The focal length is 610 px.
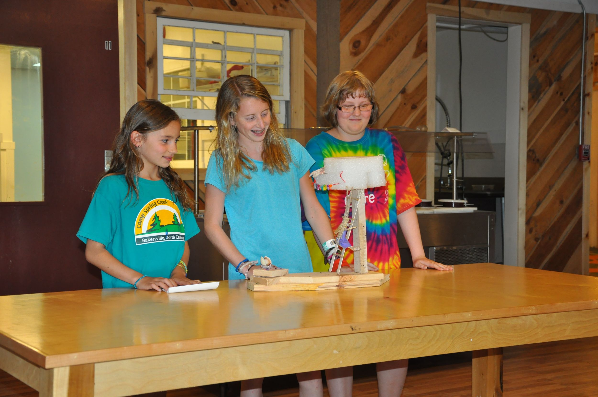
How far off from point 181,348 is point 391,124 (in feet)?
11.7

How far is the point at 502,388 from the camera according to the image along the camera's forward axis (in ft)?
8.34

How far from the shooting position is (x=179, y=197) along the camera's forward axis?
6.31ft

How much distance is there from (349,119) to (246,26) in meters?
2.22

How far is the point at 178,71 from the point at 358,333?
128 inches

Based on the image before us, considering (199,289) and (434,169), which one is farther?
(434,169)

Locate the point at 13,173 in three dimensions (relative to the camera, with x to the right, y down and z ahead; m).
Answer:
(-1.56, -0.14, 3.35)

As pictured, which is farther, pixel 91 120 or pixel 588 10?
pixel 588 10

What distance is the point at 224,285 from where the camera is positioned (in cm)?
164

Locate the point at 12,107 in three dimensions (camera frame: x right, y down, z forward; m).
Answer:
(-1.57, -0.50, 3.34)

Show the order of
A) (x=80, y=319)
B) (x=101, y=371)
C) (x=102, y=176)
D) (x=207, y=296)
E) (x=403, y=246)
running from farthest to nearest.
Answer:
1. (x=403, y=246)
2. (x=102, y=176)
3. (x=207, y=296)
4. (x=80, y=319)
5. (x=101, y=371)

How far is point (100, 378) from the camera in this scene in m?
0.99

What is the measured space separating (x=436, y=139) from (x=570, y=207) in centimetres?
221

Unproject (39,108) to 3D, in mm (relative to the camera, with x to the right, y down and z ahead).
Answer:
(-1447, -499, 3404)

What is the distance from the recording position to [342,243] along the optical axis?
1685mm

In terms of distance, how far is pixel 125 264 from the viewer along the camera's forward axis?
180 cm

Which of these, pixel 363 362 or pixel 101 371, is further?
pixel 363 362

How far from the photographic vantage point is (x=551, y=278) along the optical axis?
1786 millimetres

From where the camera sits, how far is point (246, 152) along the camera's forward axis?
1806 mm

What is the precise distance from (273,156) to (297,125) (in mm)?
2279

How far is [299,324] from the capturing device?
118 centimetres

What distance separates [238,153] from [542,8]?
4.06 m

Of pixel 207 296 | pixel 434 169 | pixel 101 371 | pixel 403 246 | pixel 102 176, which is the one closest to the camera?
pixel 101 371
